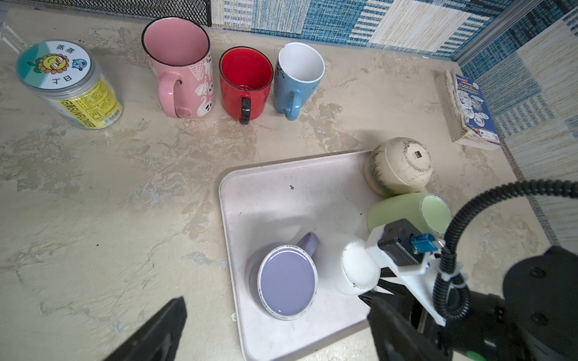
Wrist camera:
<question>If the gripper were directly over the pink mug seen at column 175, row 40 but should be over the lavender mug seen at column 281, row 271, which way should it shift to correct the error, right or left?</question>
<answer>Right.</answer>
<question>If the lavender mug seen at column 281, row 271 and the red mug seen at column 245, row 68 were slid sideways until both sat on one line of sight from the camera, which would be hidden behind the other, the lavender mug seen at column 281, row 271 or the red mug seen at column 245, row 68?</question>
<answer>The red mug.</answer>
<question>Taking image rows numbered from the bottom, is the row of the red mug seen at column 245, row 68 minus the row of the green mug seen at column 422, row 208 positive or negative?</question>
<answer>Positive.</answer>
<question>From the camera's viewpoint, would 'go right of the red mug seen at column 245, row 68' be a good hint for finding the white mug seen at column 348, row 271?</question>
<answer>Yes.</answer>
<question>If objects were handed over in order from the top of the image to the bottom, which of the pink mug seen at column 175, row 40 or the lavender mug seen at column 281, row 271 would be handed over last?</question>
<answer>The lavender mug.</answer>
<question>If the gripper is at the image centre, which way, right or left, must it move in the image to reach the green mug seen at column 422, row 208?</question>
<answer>Right.</answer>
